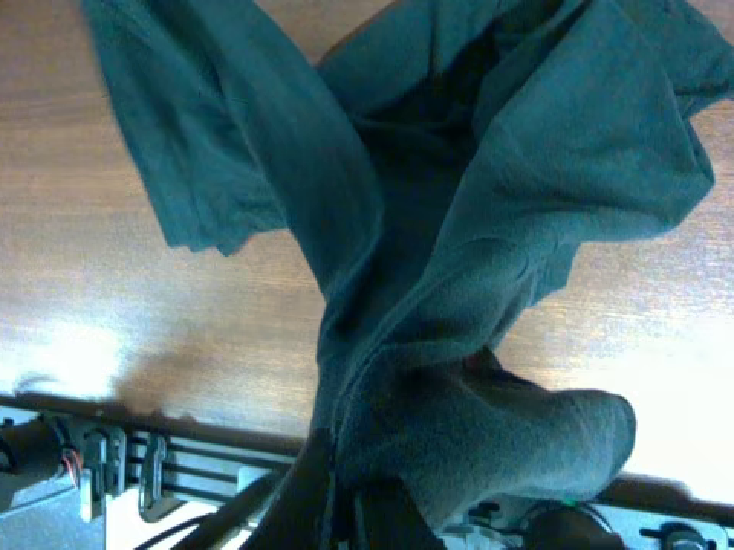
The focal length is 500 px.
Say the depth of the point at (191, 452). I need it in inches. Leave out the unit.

18.2

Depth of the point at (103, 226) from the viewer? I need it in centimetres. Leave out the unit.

51.7

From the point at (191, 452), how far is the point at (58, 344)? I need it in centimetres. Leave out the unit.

20.9

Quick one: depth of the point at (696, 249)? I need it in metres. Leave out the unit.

0.377

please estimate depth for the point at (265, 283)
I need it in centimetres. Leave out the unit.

46.7

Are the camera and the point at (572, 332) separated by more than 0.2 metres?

Yes.

